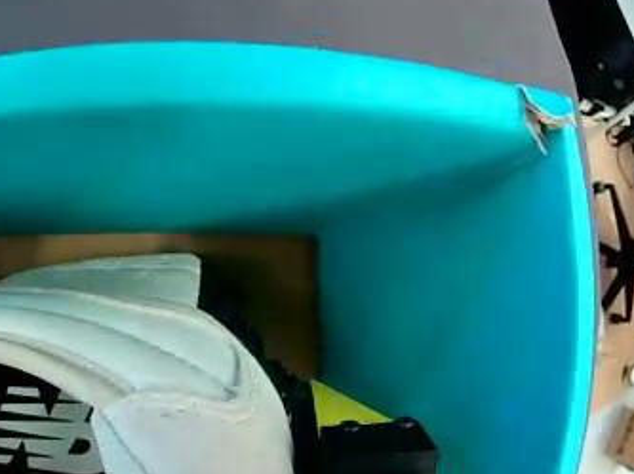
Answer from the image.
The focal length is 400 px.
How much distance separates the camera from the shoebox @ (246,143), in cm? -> Estimated at 5.6 centimeters.
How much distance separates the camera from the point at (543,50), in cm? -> Estimated at 25.8 centimeters.
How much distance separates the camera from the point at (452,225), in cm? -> Estimated at 8.6 centimeters.
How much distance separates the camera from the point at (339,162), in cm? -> Estimated at 7.0 centimeters.
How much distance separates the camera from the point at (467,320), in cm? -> Estimated at 8.3 centimeters.
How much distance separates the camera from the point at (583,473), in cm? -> Estimated at 131.0 centimeters.
